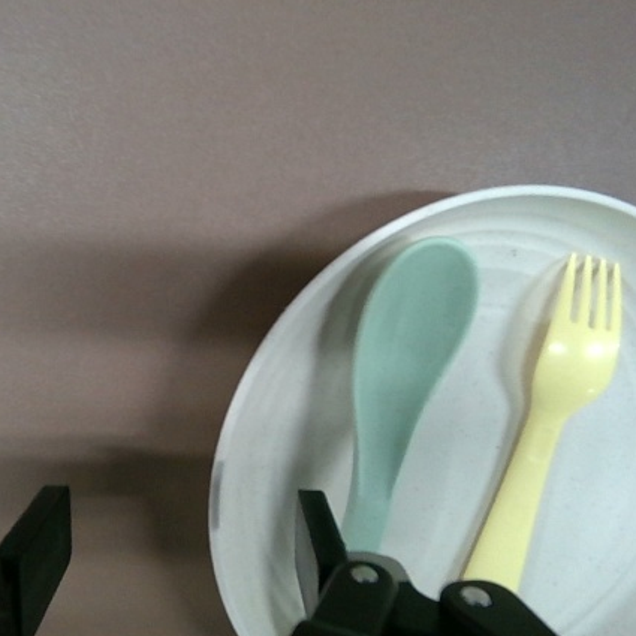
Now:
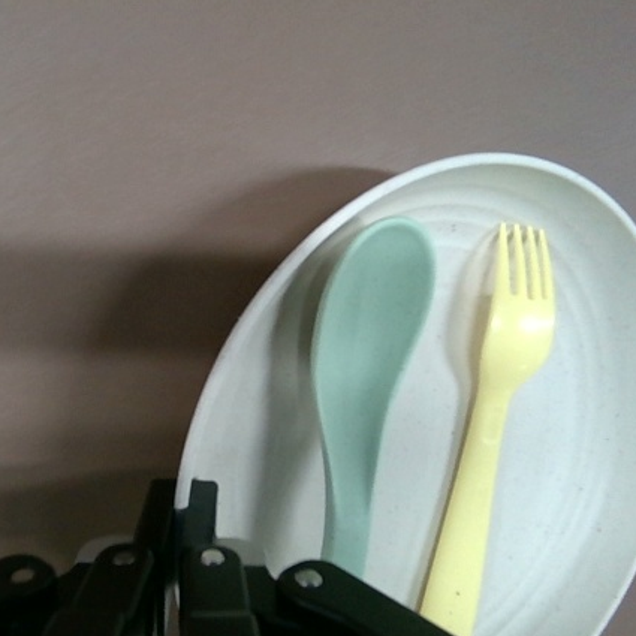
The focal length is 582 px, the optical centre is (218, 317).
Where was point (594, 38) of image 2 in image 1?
out of view
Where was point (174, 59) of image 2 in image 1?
[409, 23]
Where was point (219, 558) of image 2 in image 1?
on the gripper
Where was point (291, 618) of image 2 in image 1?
on the gripper
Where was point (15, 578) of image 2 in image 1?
on the gripper
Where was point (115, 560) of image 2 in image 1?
on the gripper
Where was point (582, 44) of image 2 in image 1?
out of view
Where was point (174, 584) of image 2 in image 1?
on the gripper
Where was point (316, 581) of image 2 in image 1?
on the gripper
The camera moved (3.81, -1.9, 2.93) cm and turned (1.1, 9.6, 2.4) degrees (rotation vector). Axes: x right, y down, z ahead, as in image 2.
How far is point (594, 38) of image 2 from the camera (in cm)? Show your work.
In image 1: out of view, so can't triangulate
Depth by eye ≈ 21.7 cm
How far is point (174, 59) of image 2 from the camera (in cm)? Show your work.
In image 1: (409, 23)
Lens distortion: small
Without the rotation = (409, 23) rotated by (-1.1, -9.6, -2.4) degrees = (293, 42)
Parallax in x = 293 − 174 = 119 px
Pixels from centre = 293 − 218 = 75 px
Depth = (focal length × move right − pixels from centre × move ahead) / parallax = (582 × 3.81 − 75 × 2.93) / 119 = (2217.42 − 219.75) / 119 = 1997.67 / 119 = 16.8 cm
